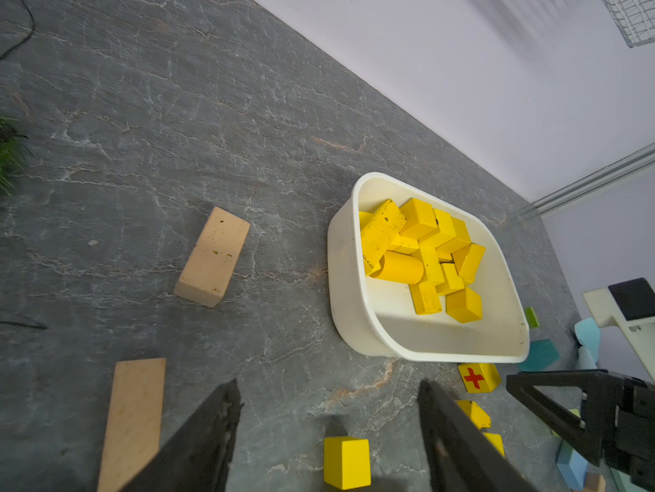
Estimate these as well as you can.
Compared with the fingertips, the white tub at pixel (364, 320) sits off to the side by 3 cm to the right.
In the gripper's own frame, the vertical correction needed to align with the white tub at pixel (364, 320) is 5 cm down.
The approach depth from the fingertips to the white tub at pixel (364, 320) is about 10 cm.
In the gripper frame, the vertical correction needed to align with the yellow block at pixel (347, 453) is 12 cm down.
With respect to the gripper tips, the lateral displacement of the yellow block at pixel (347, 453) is 2 cm to the right.
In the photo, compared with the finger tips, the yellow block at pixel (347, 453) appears lower.
